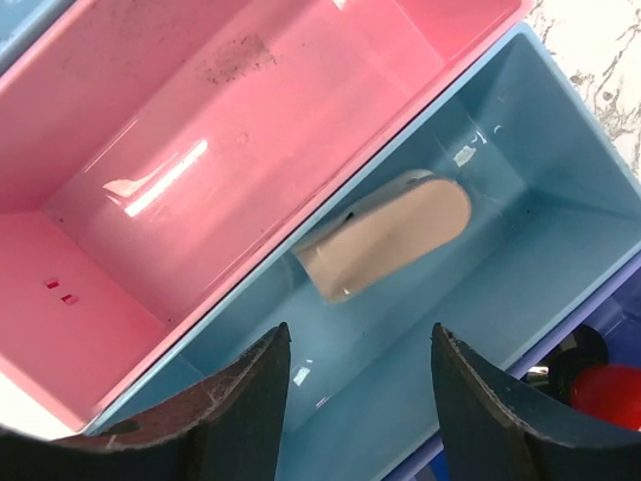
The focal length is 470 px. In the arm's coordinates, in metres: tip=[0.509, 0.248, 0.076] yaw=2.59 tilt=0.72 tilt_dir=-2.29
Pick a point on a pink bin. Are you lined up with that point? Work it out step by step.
Pink bin: at (173, 125)
Where the gripper would land if it went straight down: (343, 303)
Offset right in the picture: about -0.065 m
Offset up in the picture: about 0.073 m
Picture right, in the arm's axes = (cos(yaw), sin(yaw)) = (cos(2.59), sin(2.59)) = (-0.852, 0.524)
Picture up, in the arm's axes = (-sin(yaw), cos(yaw)) = (-0.524, -0.852)
Move = offset right * picture right + offset up * picture up = -0.065 * (-0.852, 0.524) + 0.073 * (-0.524, -0.852) = (0.017, -0.096) m
Target = tip + move = (0.509, 0.248) + (0.017, -0.096) = (0.526, 0.152) m
Length of the move = sqrt(0.017^2 + (-0.096)^2) = 0.097 m
Lined up (within 0.02 m)? 0.097 >= 0.02, so no
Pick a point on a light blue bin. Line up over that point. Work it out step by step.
Light blue bin: at (562, 213)
Where the gripper would land if it went straight down: (343, 303)
Offset right in the picture: about 0.086 m
Offset up in the picture: about 0.038 m
Picture right, in the arm's axes = (cos(yaw), sin(yaw)) = (cos(2.59), sin(2.59)) = (-0.852, 0.524)
Picture up, in the arm's axes = (-sin(yaw), cos(yaw)) = (-0.524, -0.852)
Move = offset right * picture right + offset up * picture up = 0.086 * (-0.852, 0.524) + 0.038 * (-0.524, -0.852) = (-0.093, 0.013) m
Target = tip + move = (0.509, 0.248) + (-0.093, 0.013) = (0.416, 0.261) m
Length of the move = sqrt((-0.093)^2 + 0.013^2) = 0.094 m
Lined up before the move (within 0.02 m)? 0.094 >= 0.02, so no
